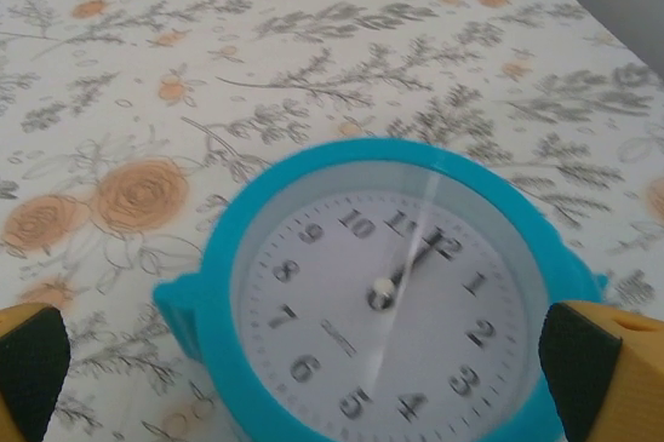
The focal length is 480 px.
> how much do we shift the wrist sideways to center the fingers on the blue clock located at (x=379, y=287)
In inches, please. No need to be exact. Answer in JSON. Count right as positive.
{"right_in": 1}
